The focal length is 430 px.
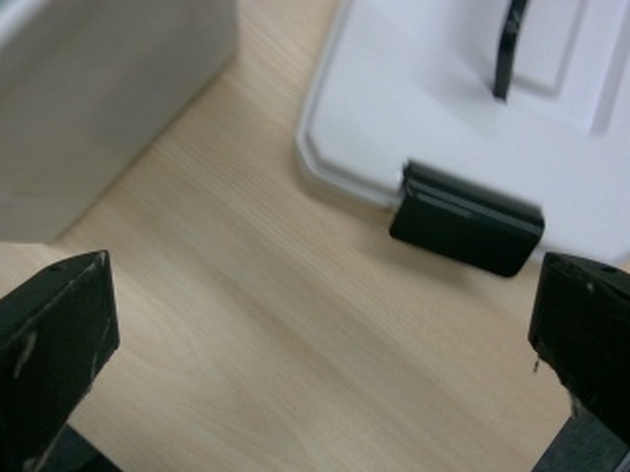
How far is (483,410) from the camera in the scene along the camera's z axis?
228 millimetres

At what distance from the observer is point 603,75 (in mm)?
226

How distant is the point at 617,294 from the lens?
7.3cm

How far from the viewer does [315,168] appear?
212 millimetres

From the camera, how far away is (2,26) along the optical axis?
0.09 metres

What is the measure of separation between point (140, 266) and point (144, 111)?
80 mm

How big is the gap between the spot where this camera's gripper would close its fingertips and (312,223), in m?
0.12

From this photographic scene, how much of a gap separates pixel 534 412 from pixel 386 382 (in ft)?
0.26

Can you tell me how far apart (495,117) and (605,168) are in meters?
0.06

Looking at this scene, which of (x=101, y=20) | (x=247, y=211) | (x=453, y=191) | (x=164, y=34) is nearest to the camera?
(x=101, y=20)

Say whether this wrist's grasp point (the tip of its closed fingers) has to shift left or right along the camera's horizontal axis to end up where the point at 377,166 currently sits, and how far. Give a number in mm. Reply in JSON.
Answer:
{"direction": "right", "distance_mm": 28}

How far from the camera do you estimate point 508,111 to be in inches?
8.44

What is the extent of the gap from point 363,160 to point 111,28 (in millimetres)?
119

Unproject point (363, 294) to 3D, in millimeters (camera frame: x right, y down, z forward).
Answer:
(25, 30, 227)

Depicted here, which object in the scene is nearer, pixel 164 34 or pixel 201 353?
pixel 164 34

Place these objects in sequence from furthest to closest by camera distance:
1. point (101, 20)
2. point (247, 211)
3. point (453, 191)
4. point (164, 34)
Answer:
point (247, 211)
point (453, 191)
point (164, 34)
point (101, 20)

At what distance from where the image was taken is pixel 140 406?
8.27 inches

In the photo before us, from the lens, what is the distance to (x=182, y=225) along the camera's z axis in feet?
0.72

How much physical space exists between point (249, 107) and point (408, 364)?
160mm

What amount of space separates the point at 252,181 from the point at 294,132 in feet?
0.11

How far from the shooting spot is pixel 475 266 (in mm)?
210

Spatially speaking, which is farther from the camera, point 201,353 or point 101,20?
point 201,353

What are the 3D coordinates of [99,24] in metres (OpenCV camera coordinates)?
(-0.063, -0.062, 0.120)

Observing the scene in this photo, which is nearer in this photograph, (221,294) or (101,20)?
(101,20)

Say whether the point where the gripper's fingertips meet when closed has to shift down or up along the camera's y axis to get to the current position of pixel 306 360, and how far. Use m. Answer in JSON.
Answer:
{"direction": "down", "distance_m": 0.058}

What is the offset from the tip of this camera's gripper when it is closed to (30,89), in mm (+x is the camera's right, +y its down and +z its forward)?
(-81, -48, 2)

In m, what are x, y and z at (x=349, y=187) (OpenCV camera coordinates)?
(0.017, -0.024, 0.213)
